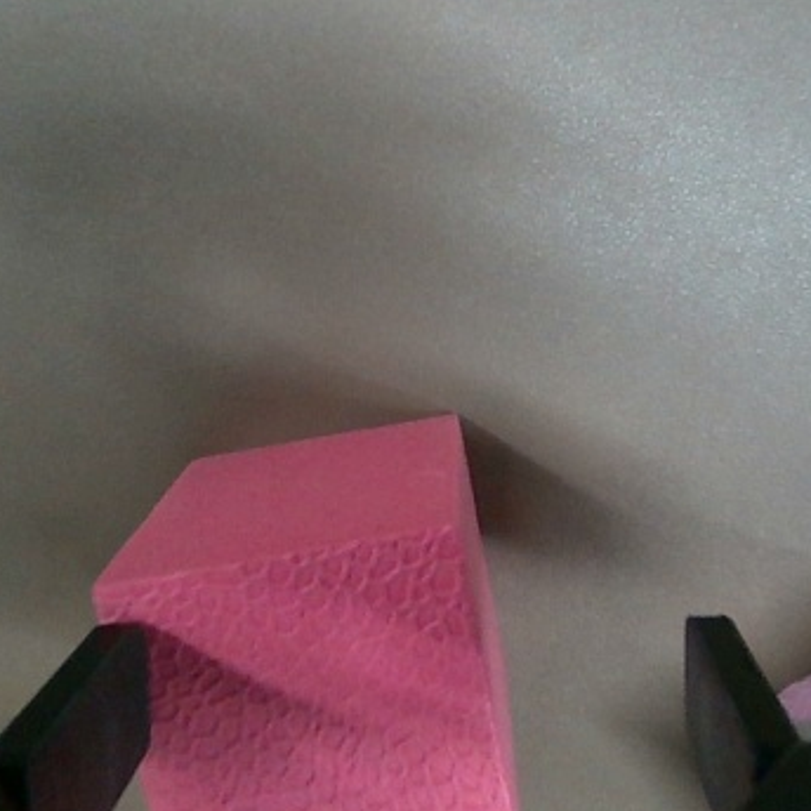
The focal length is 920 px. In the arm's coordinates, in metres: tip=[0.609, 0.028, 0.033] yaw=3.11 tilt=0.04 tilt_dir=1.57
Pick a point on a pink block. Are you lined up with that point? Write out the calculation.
Pink block: at (302, 578)
Spot straight below the gripper: (419, 630)
Error right in the picture ≈ -0.017 m
Error up in the picture ≈ 0.019 m
Picture right, in the arm's axes = (cos(yaw), sin(yaw)) = (cos(3.11), sin(3.11)) = (-1.000, 0.032)
Picture up, in the arm's axes = (-sin(yaw), cos(yaw)) = (-0.032, -1.000)
Move = error right × picture right + error up × picture up = -0.017 × (-1.000, 0.032) + 0.019 × (-0.032, -1.000) = (0.016, -0.020) m
New position = tip + move = (0.609, 0.028) + (0.016, -0.020) = (0.625, 0.008) m
Distance to move = √(0.016² + (-0.020)²) = 0.026 m
Lined up (within 0.02 m)? 0.026 ≥ 0.02, so no
